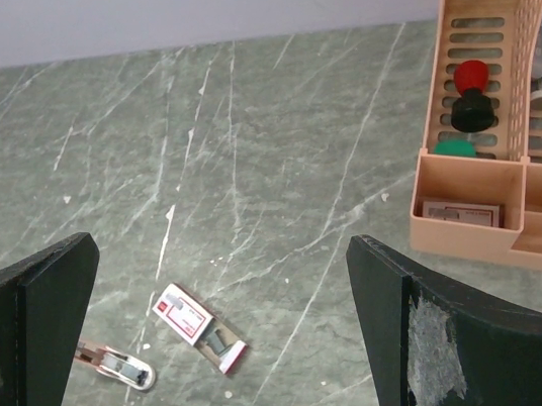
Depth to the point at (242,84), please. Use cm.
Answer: 61.6 cm
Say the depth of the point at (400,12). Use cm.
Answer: 57.5 cm
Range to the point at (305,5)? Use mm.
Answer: 585 mm
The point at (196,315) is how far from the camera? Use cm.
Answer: 48.1 cm
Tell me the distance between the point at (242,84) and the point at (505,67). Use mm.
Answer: 324 mm
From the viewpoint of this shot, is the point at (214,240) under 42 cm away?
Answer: no
